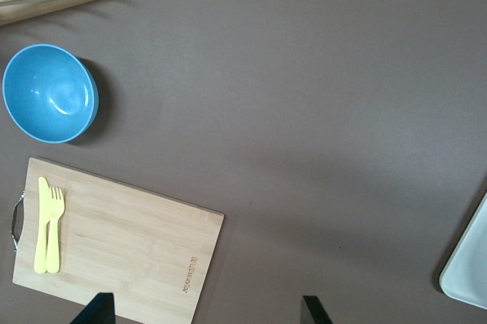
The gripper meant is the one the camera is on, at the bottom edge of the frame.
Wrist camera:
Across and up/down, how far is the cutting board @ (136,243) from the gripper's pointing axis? left 14.5 cm, down 5.4 cm
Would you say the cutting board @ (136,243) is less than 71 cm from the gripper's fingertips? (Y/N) Y
